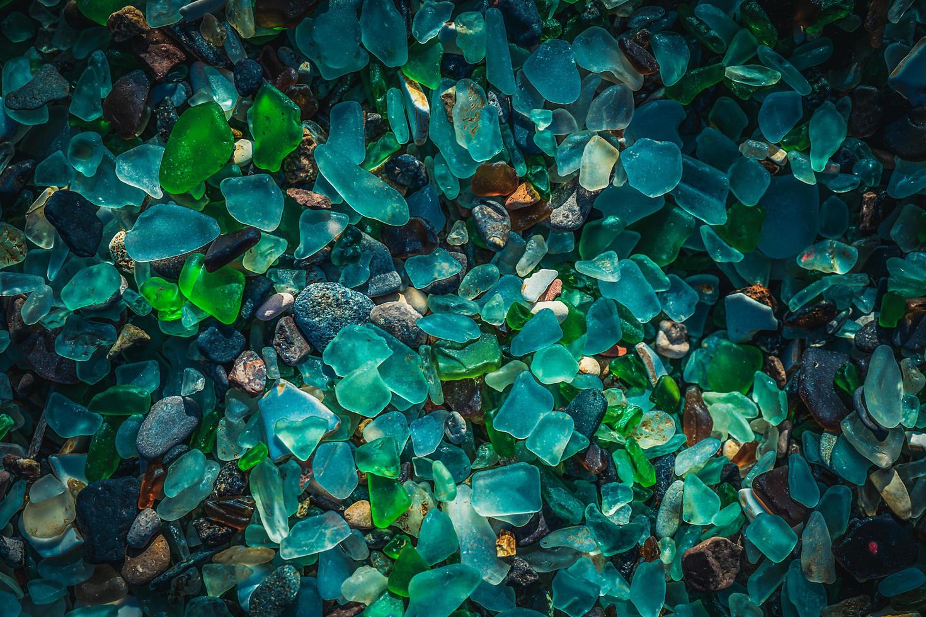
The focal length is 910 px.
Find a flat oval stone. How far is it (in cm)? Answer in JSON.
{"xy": [329, 311], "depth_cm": 21.3}
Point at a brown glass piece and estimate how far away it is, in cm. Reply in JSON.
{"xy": [779, 495], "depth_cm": 22.1}
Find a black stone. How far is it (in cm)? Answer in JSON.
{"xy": [106, 518], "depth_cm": 21.0}
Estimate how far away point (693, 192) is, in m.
0.23
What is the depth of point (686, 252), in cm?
23.9
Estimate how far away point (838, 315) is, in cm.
23.0
